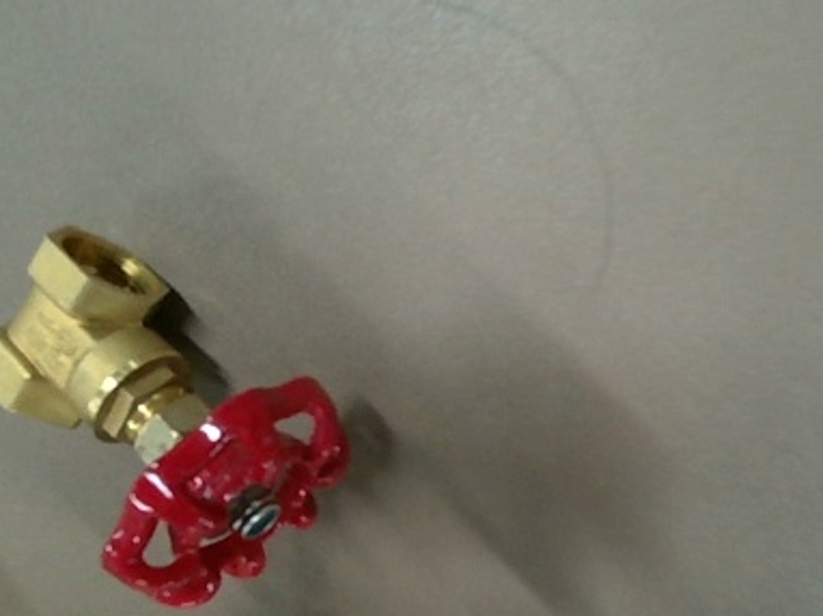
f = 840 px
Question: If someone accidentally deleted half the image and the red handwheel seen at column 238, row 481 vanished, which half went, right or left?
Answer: Left

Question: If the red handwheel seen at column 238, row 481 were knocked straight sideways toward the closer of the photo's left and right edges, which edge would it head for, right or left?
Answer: Left

